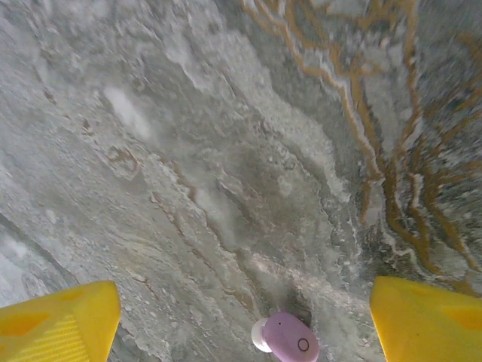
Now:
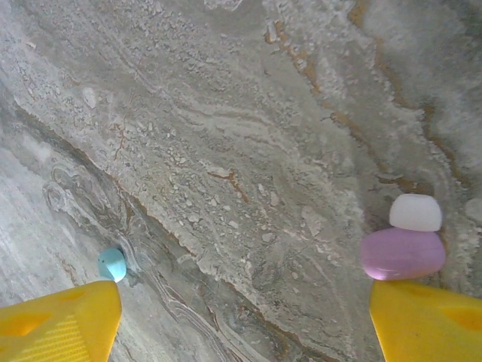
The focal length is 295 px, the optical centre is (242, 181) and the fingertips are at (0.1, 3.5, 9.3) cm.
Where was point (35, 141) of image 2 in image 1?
[14, 240]
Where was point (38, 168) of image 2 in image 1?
[16, 261]
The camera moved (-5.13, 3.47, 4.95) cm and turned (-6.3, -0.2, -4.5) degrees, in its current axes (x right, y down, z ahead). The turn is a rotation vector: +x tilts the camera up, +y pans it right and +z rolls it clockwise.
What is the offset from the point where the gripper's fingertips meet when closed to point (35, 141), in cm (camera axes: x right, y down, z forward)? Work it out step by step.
Match in image 1: (14, 240)
Lens distortion: small
With the camera's turn undone = (14, 240) rotated by (6.3, 0.2, 4.5) degrees = (16, 189)
Disparity in y = 189 - 141 = 48 px
Pixels from centre = 189 - 181 = 8 px
Depth = (focal length · move down - pixels from centre · move ahead) / disparity = (295 · 3.47 - 8 · 4.95) / 48 = (1023.65 - 39.6) / 48 = 984.05 / 48 = 20.5 cm
Right of the camera = (x - centre x) · depth / focal length = (35 - 242) · 20.5 / 295 = -14.4 cm
Down from the camera = (y - centre y) · depth / focal length = (141 - 181) · 20.5 / 295 = -2.8 cm
Offset = (right, down, depth) - fingertips = (-14.4, -2.8, 20.5) - (0.1, 3.5, 9.3) = (-14.5, -6.3, 11.2) cm
Between the fingers? no
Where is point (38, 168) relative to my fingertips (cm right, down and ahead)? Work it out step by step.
Match in image 1: (16, 261)
Lens distortion: small
With the camera's turn undone = (16, 261) rotated by (6.3, 0.2, 4.5) degrees = (18, 210)
Disparity in y = 210 - 168 = 42 px
Pixels from centre = 210 - 181 = 29 px
Depth = (focal length · move down - pixels from centre · move ahead) / disparity = (295 · 3.47 - 29 · 4.95) / 42 = (1023.65 - 143.55) / 42 = 880.1 / 42 = 21.0 cm
Right of the camera = (x - centre x) · depth / focal length = (38 - 242) · 21.0 / 295 = -14.5 cm
Down from the camera = (y - centre y) · depth / focal length = (168 - 181) · 21.0 / 295 = -0.9 cm
Offset = (right, down, depth) - fingertips = (-14.5, -0.9, 21.0) - (0.1, 3.5, 9.3) = (-14.6, -4.4, 11.7) cm
Between the fingers? no
